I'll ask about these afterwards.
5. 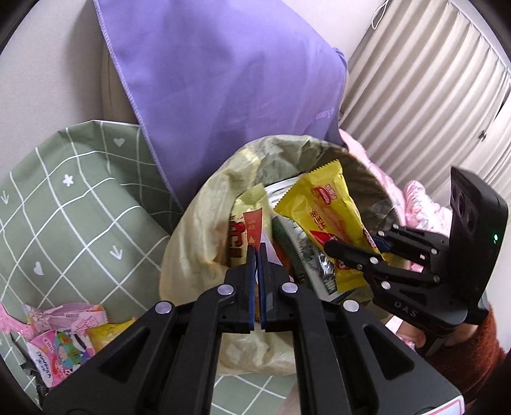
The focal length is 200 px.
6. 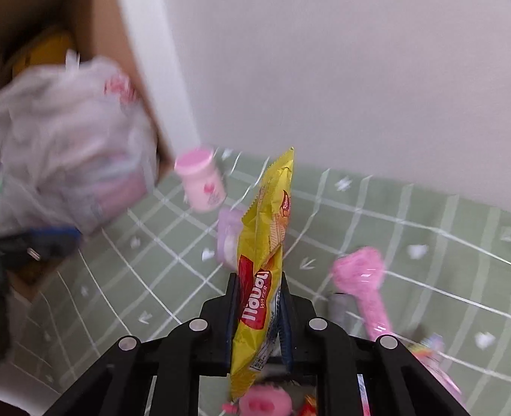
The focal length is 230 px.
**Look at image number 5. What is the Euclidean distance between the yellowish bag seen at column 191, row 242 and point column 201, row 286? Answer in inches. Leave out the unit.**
1.1

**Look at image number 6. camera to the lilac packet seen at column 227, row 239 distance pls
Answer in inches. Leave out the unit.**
8.7

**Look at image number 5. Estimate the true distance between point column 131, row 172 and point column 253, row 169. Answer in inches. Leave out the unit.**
6.3

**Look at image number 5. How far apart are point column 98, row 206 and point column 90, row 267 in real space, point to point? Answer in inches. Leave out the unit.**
2.6

